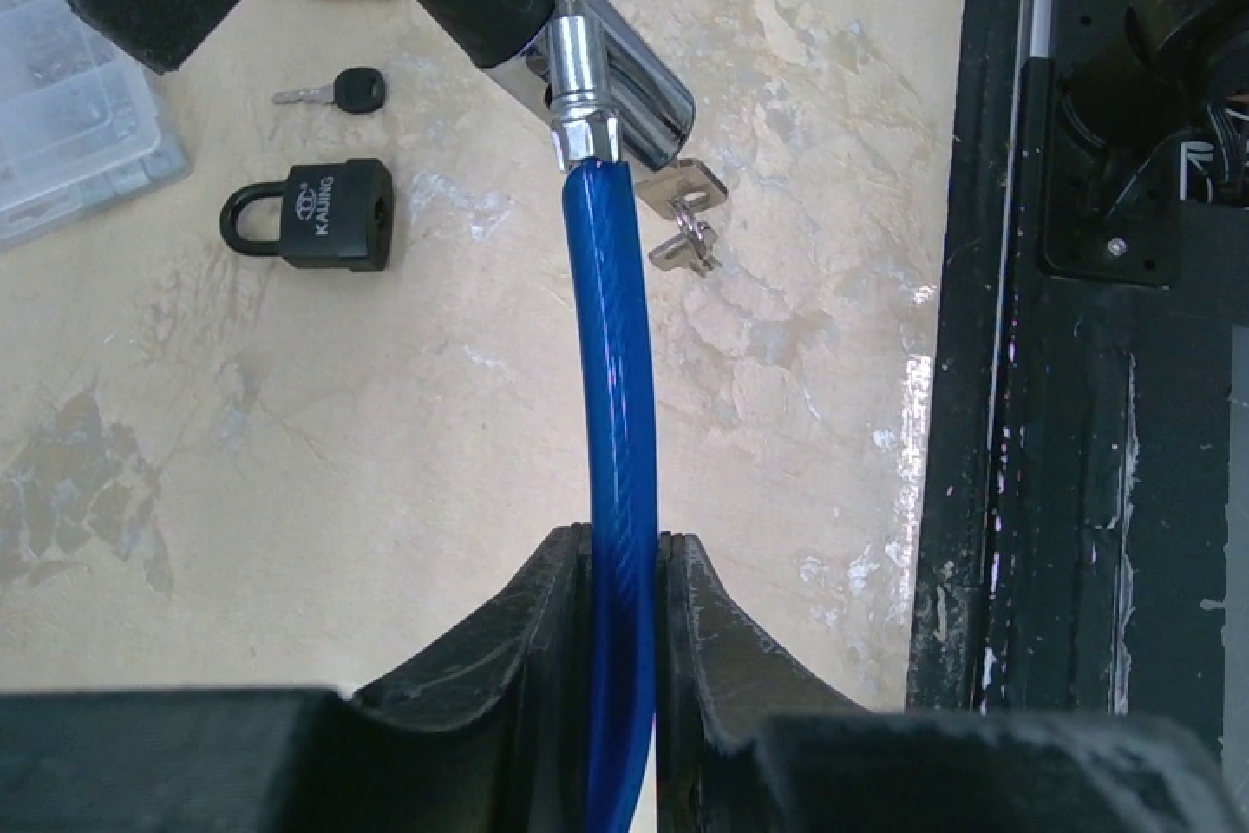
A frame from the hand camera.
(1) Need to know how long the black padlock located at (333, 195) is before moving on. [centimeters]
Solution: 9.2
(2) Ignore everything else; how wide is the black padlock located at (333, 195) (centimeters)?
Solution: 5.4
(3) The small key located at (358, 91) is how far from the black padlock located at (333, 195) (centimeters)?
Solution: 7.7
